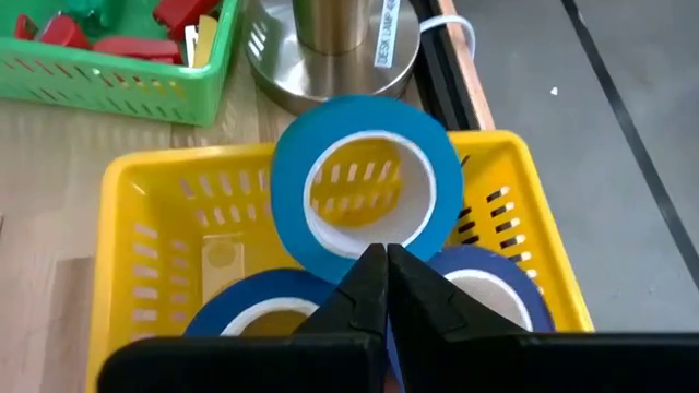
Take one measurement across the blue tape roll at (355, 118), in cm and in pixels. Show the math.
Real size ≈ 6.0 cm
Edge pixels: (272, 207), (457, 159)
Apparent size = √((457 − 272)² + (207 − 159)²) = 191 px
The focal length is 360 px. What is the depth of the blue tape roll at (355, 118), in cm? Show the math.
Distance = focal length × real size / apparent size = 360 × 6.0 / 191 = 11.3 cm
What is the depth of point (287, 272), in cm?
10.9
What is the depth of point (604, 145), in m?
1.392
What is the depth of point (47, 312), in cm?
14.0
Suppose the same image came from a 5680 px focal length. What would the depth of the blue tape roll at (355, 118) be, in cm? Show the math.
Distance = focal length × real size / apparent size = 5680 × 6.0 / 191 = 178.4 cm
